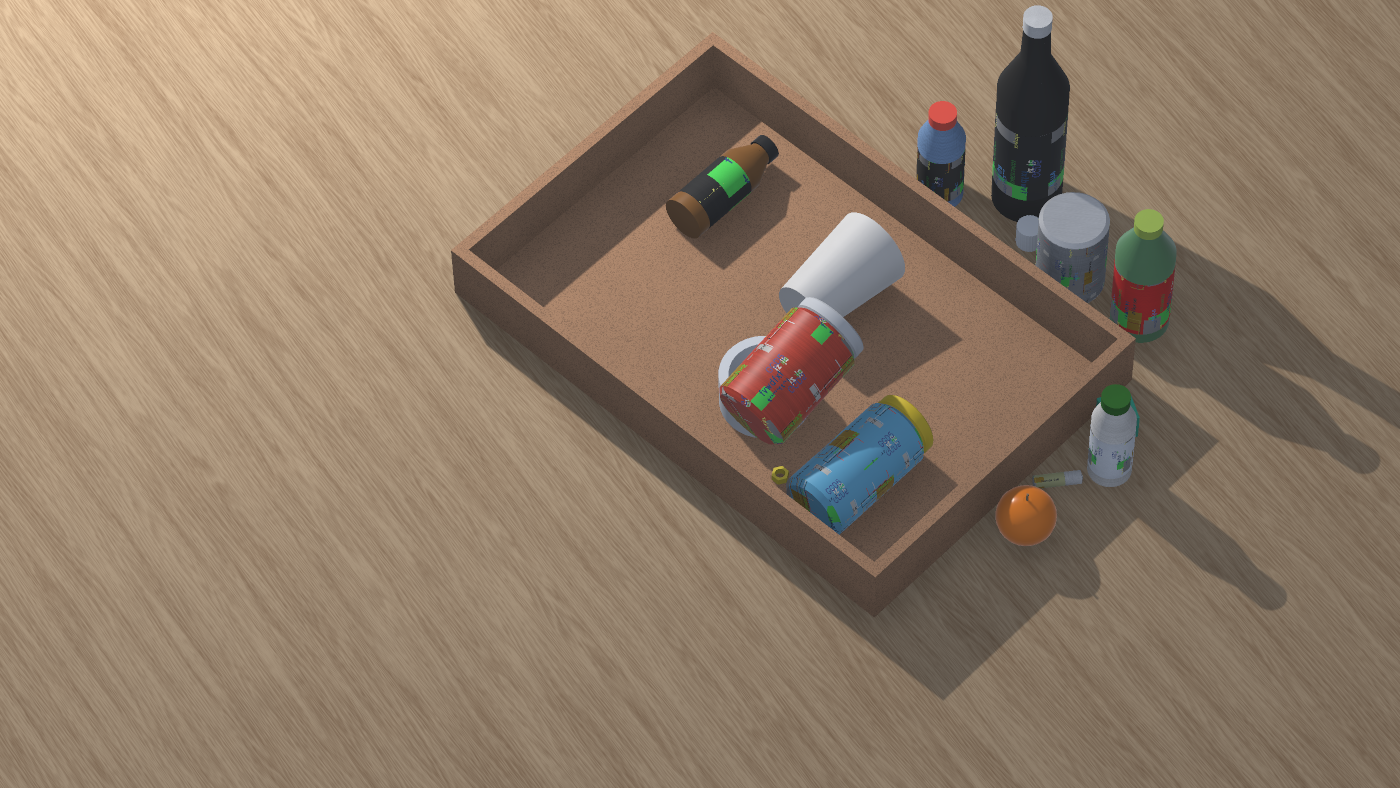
To grasp the jar at pixel <791, 371>, what opening width is needed, in feet? Just the number.
0.3
Need the jar at pixel <791, 371>'s length. In feet, please. Just the number.
0.5
I'd like the distance from the camera to the jar at pixel <791, 371>. In feet, please. Just the number.
16.6
